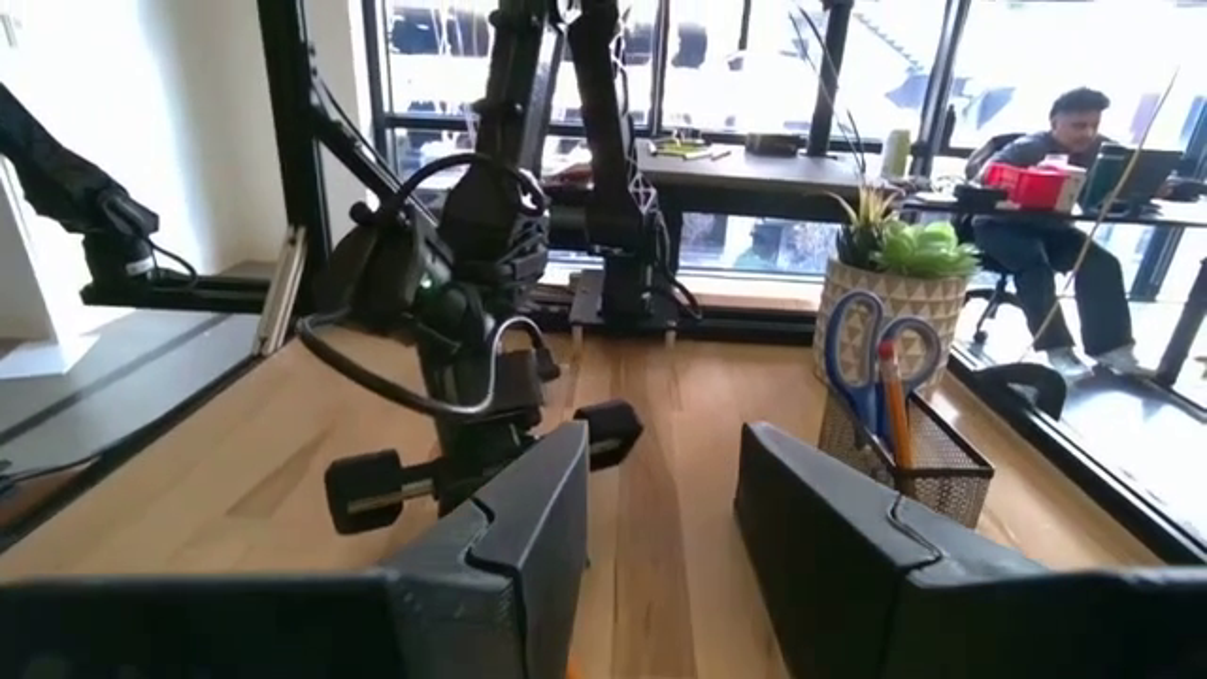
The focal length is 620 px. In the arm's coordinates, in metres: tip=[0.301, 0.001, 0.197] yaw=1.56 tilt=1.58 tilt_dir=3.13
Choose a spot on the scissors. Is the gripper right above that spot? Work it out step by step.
Scissors: pixel (860, 389)
Where the gripper would land: below the picture
Gap right in the picture ~ 0.140 m
Gap up in the picture ~ 0.234 m
Picture right, in the arm's axes = (cos(yaw), sin(yaw)) = (cos(1.56), sin(1.56)) = (0.011, 1.000)
Picture up, in the arm's axes = (-sin(yaw), cos(yaw)) = (-1.000, 0.011)
Move = gap right * picture right + gap up * picture up = 0.140 * (0.011, 1.000) + 0.234 * (-1.000, 0.011) = (-0.232, 0.143) m
New position = tip + move = (0.301, 0.001) + (-0.232, 0.143) = (0.069, 0.144) m
Distance to move = sqrt((-0.232)**2 + 0.143**2) = 0.273 m
Lined up (within 0.02 m)? 0.273 >= 0.02, so no
